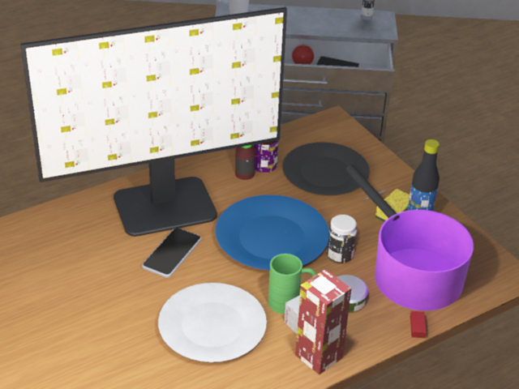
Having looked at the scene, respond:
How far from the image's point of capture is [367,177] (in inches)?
96.22

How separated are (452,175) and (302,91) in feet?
2.220

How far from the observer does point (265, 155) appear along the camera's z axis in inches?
95.56

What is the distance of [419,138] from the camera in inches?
158.56

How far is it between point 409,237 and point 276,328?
0.396 m

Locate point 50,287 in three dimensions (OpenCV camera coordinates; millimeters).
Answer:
(-448, 199, 2137)

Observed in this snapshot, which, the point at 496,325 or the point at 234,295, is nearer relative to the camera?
the point at 234,295

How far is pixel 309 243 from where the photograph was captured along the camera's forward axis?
2.261 meters

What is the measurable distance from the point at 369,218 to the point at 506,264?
331mm

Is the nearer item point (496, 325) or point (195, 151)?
point (195, 151)

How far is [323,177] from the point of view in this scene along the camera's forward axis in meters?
2.459

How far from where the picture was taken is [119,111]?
2.141 metres

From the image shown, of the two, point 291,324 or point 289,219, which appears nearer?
point 291,324

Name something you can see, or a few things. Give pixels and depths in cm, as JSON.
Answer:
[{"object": "block", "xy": [418, 324], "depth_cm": 206.3}, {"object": "bottle", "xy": [245, 162], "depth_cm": 241.2}]

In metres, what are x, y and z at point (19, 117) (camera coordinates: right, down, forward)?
(-0.975, -0.315, 4.050)

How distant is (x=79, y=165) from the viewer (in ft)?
7.202

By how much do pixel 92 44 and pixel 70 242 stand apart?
0.480 meters

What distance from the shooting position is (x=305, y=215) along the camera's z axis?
7.642 ft
